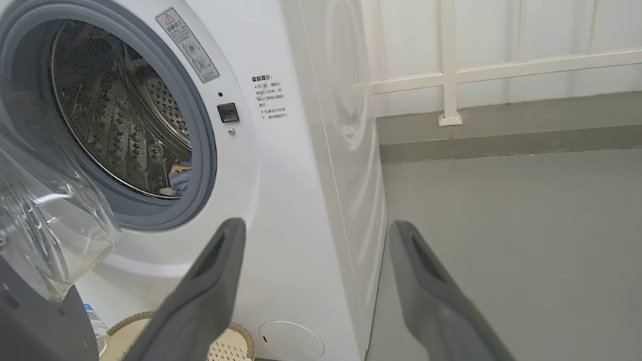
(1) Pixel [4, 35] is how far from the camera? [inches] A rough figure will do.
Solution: 16 in
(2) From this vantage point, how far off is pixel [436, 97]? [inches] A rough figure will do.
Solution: 45 in
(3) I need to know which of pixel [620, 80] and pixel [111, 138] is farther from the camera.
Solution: Pixel [620, 80]
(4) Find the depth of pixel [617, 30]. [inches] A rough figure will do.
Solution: 38 in
